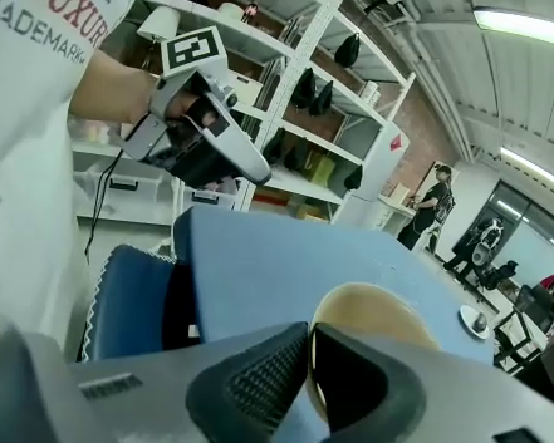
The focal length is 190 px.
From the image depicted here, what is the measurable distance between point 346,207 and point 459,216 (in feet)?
12.313

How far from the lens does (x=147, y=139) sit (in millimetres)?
182

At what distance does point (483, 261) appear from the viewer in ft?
7.298

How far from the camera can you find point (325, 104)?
1136mm

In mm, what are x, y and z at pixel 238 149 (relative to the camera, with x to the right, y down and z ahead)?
(-40, -71, 185)

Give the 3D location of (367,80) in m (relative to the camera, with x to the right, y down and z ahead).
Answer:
(0.894, -1.529, 1.604)

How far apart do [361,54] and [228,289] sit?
187.1 cm

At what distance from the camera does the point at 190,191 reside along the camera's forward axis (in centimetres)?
114.5

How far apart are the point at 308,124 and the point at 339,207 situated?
94.0cm

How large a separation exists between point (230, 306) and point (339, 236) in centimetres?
39.4

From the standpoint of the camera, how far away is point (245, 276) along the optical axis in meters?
0.284

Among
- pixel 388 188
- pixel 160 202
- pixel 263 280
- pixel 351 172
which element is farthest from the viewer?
pixel 388 188

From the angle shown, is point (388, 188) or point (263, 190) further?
point (388, 188)

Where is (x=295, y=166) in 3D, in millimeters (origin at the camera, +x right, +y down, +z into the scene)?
(129, -403, 1346)

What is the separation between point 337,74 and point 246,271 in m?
2.162

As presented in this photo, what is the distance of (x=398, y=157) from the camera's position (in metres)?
1.746

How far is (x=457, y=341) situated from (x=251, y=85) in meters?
1.424

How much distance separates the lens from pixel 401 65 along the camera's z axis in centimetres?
167.6

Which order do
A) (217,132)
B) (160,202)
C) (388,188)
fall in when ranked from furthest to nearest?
(388,188)
(160,202)
(217,132)

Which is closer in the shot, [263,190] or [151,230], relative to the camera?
[151,230]

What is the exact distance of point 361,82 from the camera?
1.656 meters

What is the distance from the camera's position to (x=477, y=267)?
245.2cm

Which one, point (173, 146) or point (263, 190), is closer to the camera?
point (173, 146)
